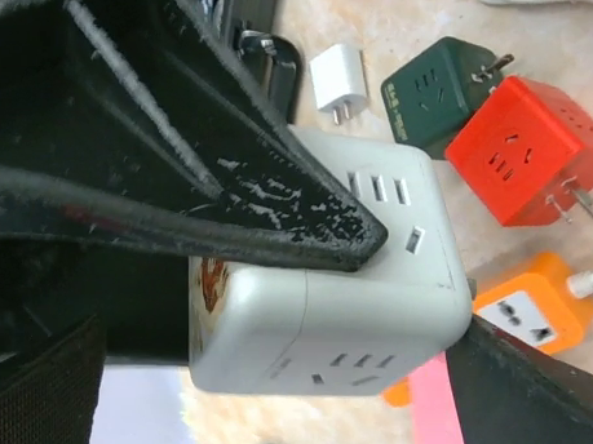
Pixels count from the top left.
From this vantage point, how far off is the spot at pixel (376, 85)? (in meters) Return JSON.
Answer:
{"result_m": 0.457}
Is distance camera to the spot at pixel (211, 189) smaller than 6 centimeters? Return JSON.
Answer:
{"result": false}
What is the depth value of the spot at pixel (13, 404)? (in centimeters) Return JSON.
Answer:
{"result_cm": 9.3}
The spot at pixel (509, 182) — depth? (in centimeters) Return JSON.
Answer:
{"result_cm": 30.4}
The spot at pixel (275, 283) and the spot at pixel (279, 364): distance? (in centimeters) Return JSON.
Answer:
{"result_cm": 2.8}
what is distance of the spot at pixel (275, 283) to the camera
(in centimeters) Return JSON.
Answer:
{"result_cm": 11.3}
